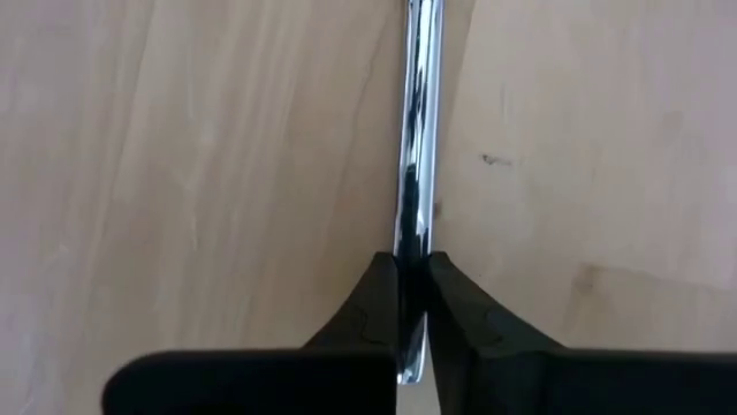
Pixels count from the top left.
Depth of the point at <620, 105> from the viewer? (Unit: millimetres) Roughly 65 mm.
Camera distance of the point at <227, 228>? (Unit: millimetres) Roughly 68 mm.
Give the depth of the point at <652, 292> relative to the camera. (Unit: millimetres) Roughly 69 mm.
